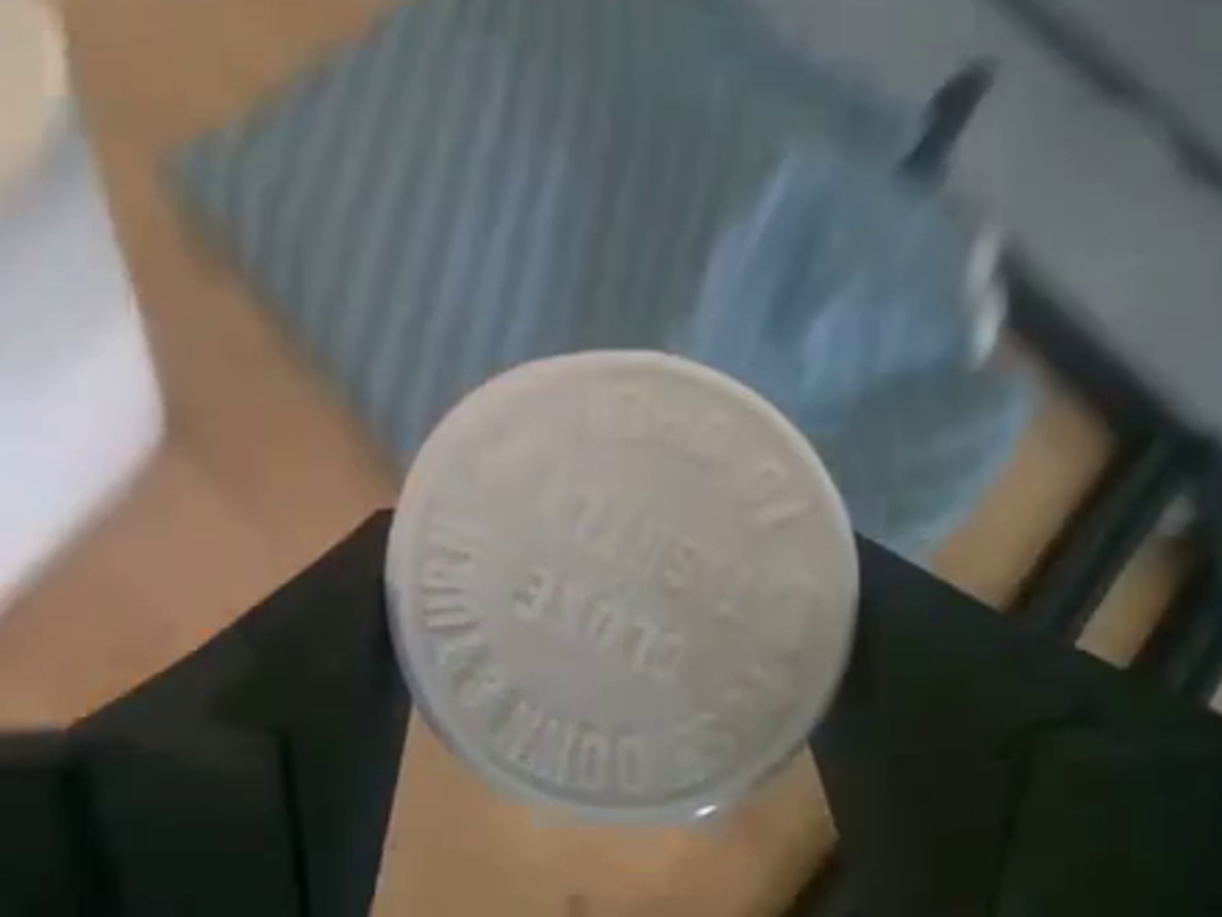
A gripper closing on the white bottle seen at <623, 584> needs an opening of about 4.3 centimetres.
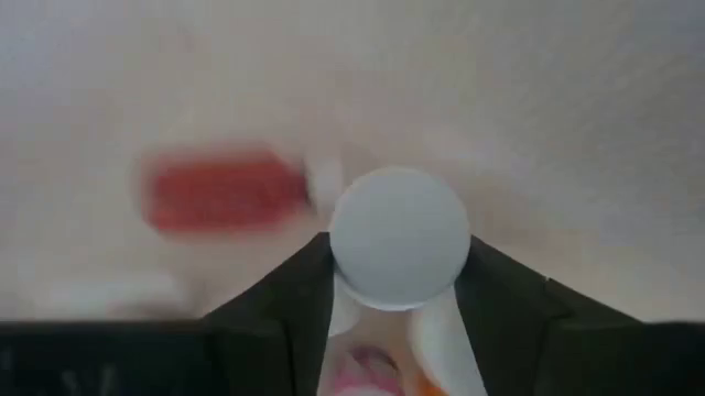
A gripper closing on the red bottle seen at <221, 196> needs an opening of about 5.0 centimetres.
